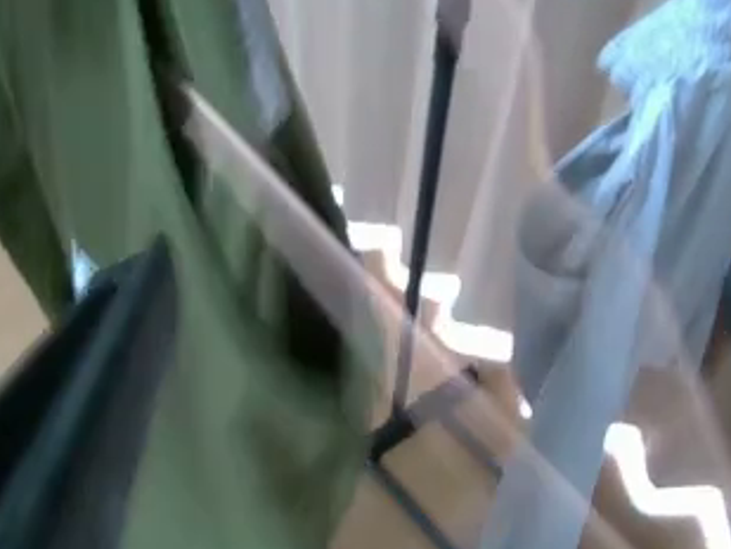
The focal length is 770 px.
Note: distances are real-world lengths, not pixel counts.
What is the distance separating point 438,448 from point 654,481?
1.140 ft

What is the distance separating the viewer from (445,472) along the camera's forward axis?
1241mm

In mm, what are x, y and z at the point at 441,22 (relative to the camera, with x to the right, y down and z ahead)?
(104, -337, 1053)

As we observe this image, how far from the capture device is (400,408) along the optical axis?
1.317 meters

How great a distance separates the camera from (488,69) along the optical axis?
1069mm

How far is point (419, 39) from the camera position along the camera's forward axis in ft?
3.661

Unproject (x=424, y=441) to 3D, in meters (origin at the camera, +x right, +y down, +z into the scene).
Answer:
(0.100, 0.279, 1.277)

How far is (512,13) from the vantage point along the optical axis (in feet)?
3.177

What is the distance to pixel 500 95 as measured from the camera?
1.063 m

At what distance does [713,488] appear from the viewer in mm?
1170

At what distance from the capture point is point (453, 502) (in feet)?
3.963

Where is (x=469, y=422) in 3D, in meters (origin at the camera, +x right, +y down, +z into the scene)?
(0.178, 0.252, 1.300)

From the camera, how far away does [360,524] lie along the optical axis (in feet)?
3.926

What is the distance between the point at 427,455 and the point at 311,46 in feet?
2.345
